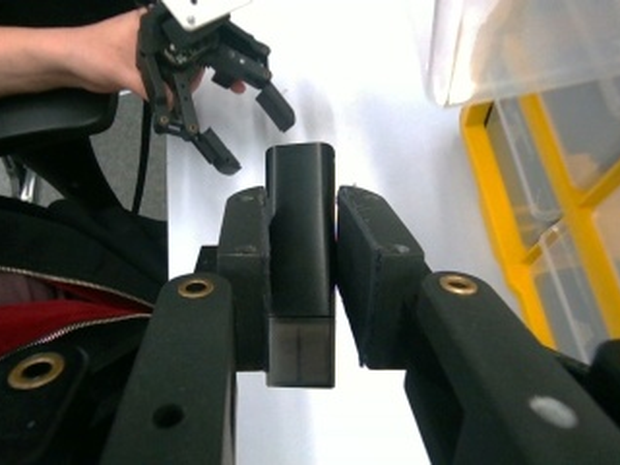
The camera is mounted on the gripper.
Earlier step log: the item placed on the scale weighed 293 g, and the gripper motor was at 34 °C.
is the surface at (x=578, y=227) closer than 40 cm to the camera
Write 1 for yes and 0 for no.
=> 1
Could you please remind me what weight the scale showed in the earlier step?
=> The scale showed a weight of 293 g.
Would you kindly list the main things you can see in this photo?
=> I can see black gripper jaws, a dark rectangular object, a person's hand with another black gripper, a white table surface, a clear plastic container, a yellow-framed organizer with clear compartments, and some dark fabric with a zipper and red lining.
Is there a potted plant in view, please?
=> No, there is no potted plant in view.
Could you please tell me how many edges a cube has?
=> A cube has 12 edges.
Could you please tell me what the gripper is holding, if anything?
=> The gripper is holding a black rectangular object with a greyish, shinier section at one end.
